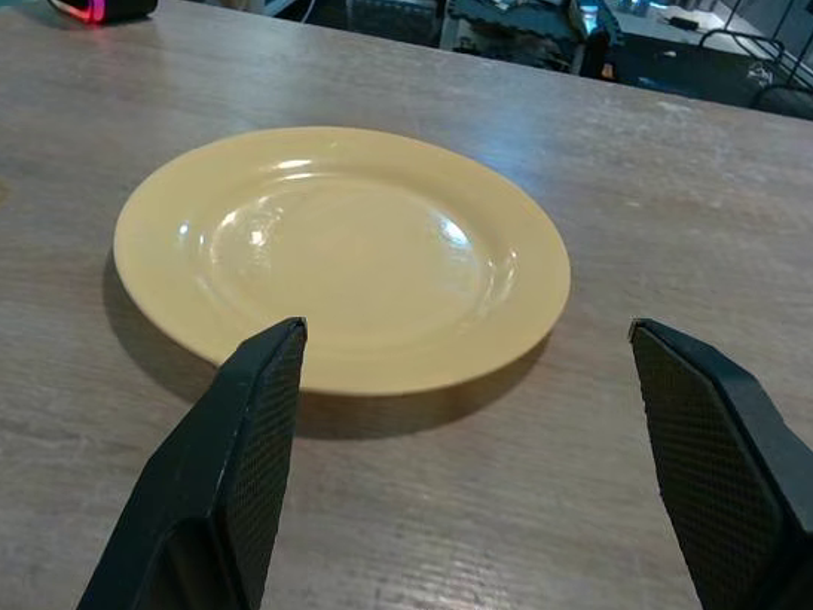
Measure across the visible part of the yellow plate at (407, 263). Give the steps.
Physical span ≈ 19.2 cm
Opposite edges: (114, 249), (570, 272)
Span in the image = √((570 − 114)² + (272 − 249)²) = 457 px
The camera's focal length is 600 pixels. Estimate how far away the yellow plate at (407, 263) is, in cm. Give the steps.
Distance from the camera = focal length × physical span / span in the image = 600 × 19.2 / 457 = 25.2 cm
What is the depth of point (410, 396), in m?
0.225
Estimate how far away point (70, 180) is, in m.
0.311
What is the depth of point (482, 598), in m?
0.168
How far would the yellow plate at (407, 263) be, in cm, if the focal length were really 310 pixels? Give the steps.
Distance from the camera = focal length × physical span / span in the image = 310 × 19.2 / 457 = 13.0 cm
